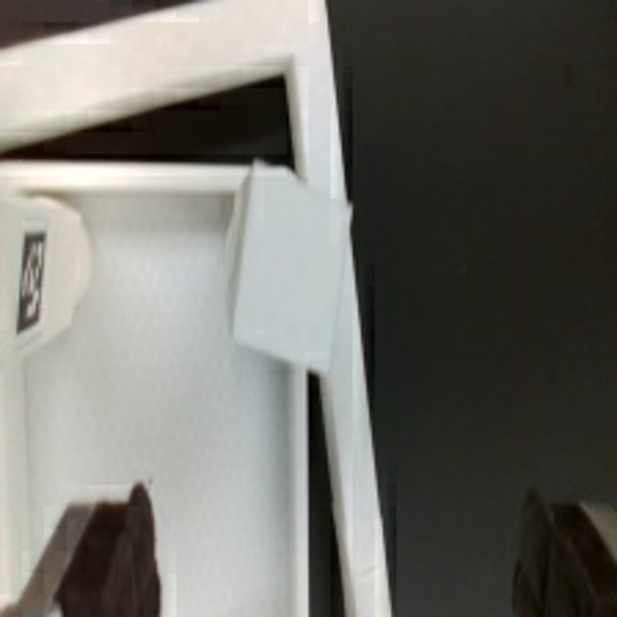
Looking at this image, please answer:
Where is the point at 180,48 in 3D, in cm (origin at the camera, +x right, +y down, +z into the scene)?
(-6.5, -7.1, 21.5)

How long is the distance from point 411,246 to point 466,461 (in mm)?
91

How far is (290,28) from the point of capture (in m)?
0.226

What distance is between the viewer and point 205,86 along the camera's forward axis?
222mm

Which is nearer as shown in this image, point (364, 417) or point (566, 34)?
point (364, 417)

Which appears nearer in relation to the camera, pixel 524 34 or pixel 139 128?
pixel 139 128

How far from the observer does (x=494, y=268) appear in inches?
11.39

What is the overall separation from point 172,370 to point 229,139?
0.081m

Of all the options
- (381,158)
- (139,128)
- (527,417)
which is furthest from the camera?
(527,417)

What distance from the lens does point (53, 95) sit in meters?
0.204

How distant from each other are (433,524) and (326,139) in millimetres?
161

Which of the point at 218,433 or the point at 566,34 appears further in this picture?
the point at 566,34

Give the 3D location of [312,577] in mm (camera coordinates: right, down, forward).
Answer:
(0, 96, 271)

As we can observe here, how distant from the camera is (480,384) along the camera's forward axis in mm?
291

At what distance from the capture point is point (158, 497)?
249 millimetres

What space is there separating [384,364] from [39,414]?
19.7 cm

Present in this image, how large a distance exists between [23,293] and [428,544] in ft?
0.791

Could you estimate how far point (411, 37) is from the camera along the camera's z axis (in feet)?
0.883

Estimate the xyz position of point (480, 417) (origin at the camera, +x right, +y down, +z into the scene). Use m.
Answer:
(0.112, 0.043, 0.292)

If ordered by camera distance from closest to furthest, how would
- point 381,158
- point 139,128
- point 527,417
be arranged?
1. point 139,128
2. point 381,158
3. point 527,417

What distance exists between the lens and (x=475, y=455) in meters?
0.292

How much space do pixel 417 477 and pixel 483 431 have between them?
50 mm

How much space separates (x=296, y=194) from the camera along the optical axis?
12.5 cm
